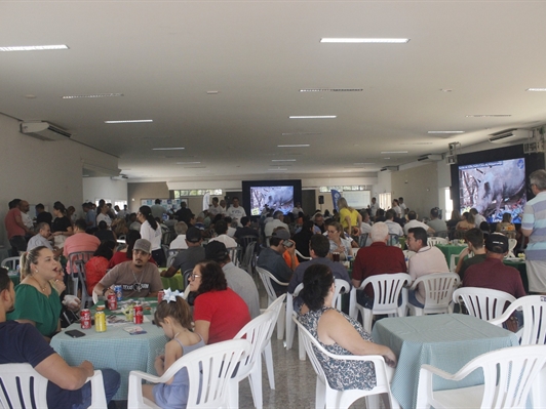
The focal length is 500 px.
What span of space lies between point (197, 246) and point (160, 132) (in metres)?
5.09

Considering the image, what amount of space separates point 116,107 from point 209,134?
119 inches

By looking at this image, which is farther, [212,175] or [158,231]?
[212,175]

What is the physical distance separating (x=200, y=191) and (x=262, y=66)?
18246 millimetres

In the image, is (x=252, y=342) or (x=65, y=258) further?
(x=65, y=258)

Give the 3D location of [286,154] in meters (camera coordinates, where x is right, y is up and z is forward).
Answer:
(0.39, 1.44, 14.22)

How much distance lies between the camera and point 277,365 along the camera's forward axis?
4165mm

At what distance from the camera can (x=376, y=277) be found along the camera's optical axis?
4.39m

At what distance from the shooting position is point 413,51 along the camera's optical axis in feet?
15.9

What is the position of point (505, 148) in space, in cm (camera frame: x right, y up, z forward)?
(529, 129, 1138)

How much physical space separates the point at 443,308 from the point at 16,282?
4.27 m

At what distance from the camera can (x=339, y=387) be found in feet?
8.32

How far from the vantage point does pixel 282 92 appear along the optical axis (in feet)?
21.1

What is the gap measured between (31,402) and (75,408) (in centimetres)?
24

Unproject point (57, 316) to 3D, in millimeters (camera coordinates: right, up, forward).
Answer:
(-1360, -707, 3126)

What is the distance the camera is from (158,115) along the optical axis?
7.70 meters

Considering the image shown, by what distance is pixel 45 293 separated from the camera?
305 cm

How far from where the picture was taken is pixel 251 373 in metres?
3.08

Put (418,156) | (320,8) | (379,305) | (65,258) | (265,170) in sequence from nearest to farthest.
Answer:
(320,8)
(379,305)
(65,258)
(418,156)
(265,170)

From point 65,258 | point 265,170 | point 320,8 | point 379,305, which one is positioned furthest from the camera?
point 265,170

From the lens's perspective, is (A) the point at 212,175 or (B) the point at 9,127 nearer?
(B) the point at 9,127

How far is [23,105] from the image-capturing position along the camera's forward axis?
6743mm

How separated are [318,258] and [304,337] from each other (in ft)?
5.42
